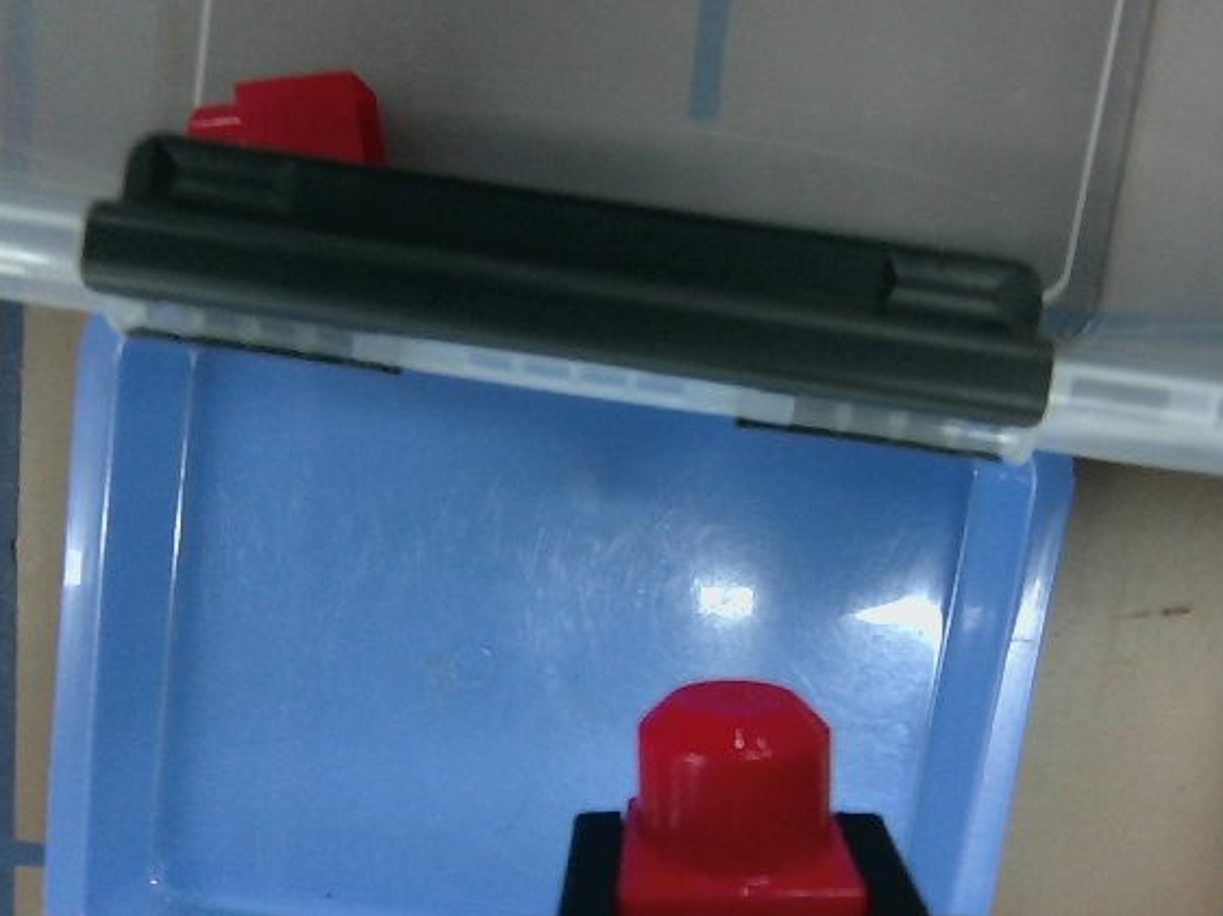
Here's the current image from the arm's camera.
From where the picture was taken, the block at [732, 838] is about 13.0 cm away.
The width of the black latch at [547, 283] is 3.0 cm.
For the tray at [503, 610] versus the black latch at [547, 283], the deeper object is the tray.
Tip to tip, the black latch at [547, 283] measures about 17.8 cm.
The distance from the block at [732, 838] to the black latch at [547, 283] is 10.5 cm.
